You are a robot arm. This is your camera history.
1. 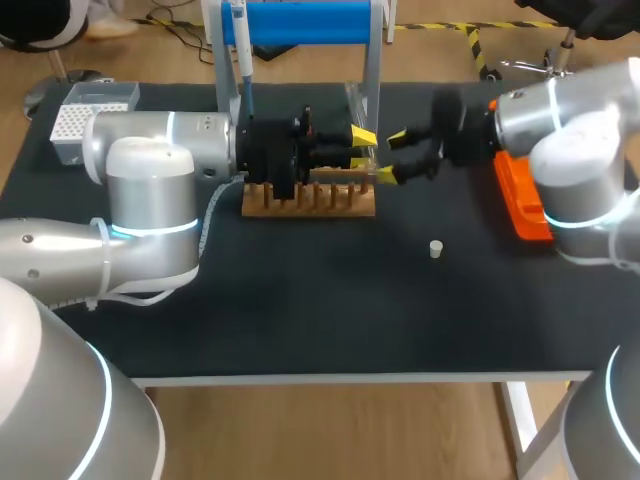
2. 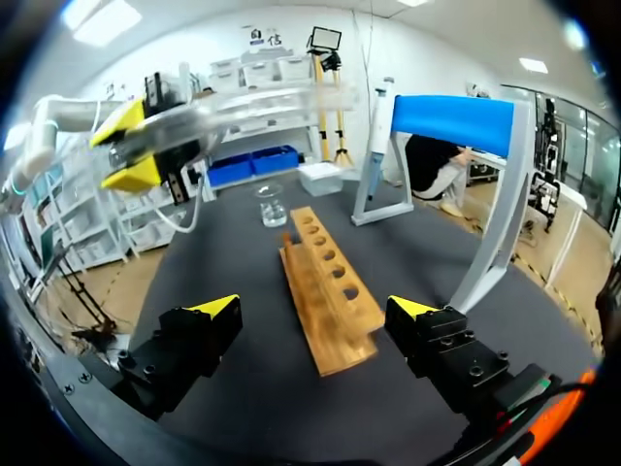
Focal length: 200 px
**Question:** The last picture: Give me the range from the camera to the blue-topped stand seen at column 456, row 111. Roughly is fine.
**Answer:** 18 cm

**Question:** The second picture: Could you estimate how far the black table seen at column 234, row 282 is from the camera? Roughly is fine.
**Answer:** 33 cm

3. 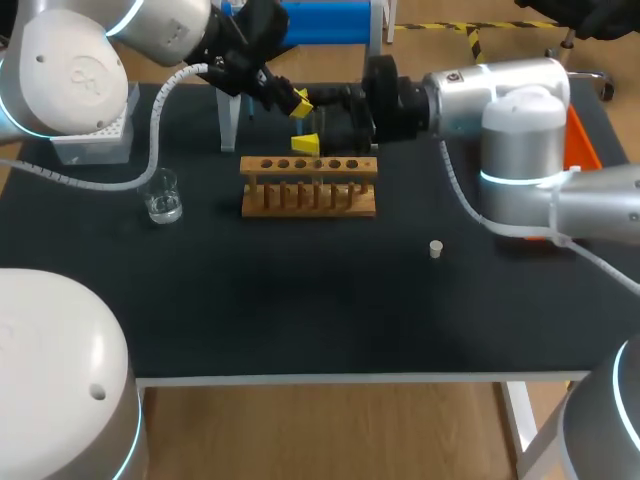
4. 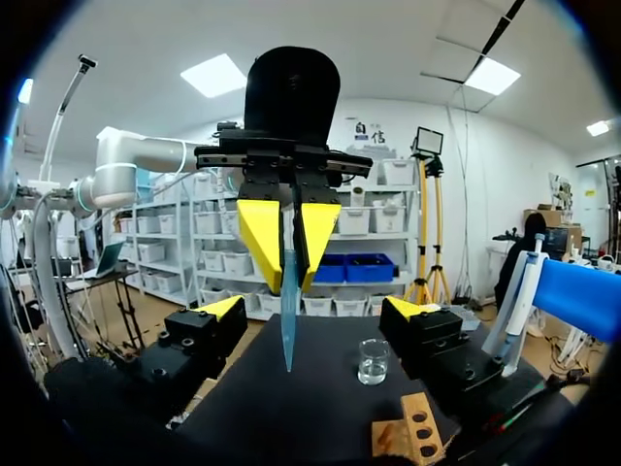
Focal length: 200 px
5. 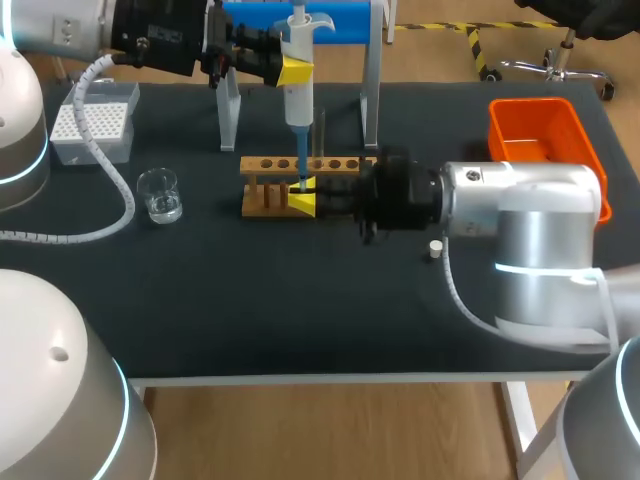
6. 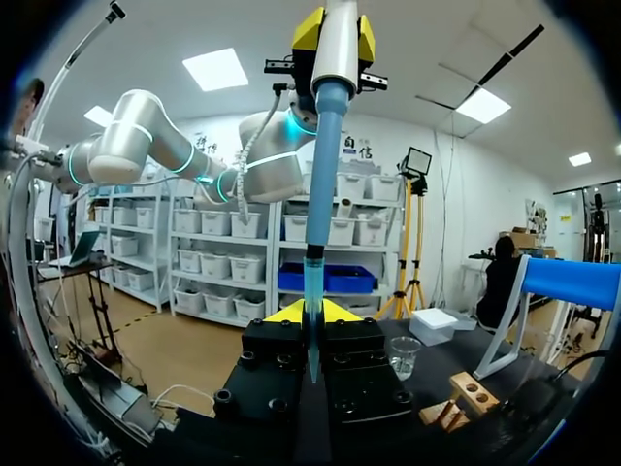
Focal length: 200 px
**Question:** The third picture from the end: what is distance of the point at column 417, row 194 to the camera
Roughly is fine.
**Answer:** 161 cm

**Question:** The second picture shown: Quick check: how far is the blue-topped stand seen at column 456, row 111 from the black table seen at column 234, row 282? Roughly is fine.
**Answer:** 43 cm

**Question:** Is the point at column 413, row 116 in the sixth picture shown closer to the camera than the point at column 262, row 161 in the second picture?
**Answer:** no

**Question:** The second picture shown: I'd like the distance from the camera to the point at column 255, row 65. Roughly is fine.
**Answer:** 135 cm

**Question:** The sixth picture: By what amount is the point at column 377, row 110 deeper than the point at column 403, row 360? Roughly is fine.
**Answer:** 190 cm

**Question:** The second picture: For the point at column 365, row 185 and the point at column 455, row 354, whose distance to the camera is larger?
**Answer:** the point at column 365, row 185

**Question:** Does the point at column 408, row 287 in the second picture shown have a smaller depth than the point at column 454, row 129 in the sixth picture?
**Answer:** yes

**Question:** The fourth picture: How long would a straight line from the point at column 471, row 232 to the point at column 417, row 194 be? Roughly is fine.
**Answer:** 119 cm

